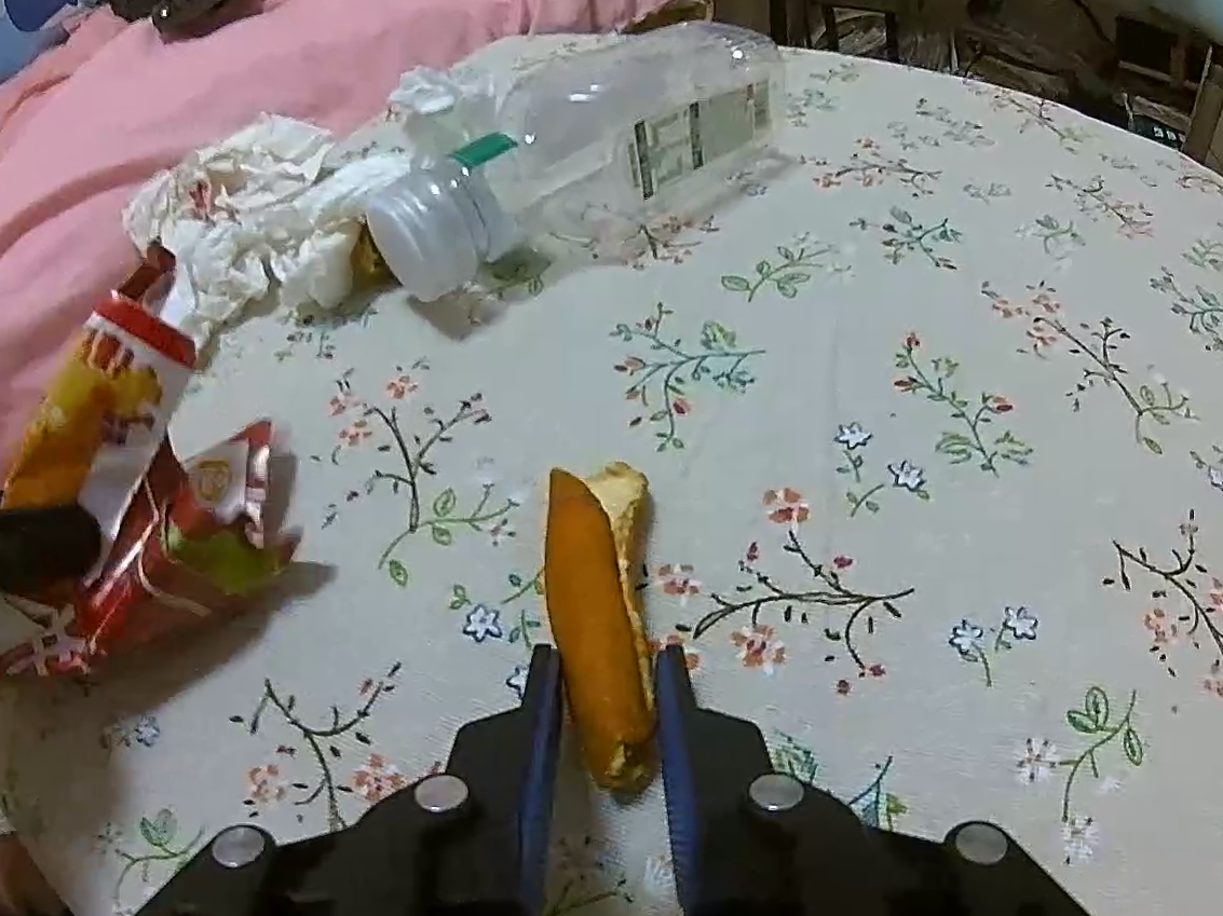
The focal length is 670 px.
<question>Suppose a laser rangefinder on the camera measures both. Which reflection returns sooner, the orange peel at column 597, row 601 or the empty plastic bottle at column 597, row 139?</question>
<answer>the orange peel</answer>
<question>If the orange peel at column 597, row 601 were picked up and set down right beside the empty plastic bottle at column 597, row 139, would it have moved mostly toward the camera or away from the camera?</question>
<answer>away from the camera</answer>
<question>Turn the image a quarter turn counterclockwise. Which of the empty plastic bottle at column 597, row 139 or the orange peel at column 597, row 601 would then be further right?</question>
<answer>the orange peel</answer>
